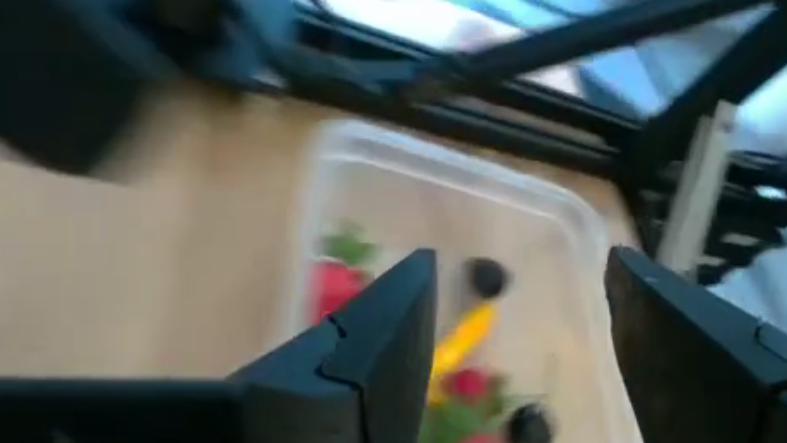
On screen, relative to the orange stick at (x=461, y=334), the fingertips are higher.
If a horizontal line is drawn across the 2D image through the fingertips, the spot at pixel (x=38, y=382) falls below it.
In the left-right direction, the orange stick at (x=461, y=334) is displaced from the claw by 1.1 cm to the left.
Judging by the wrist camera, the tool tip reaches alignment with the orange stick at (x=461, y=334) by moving down.
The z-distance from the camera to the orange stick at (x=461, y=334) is 28.6 cm.
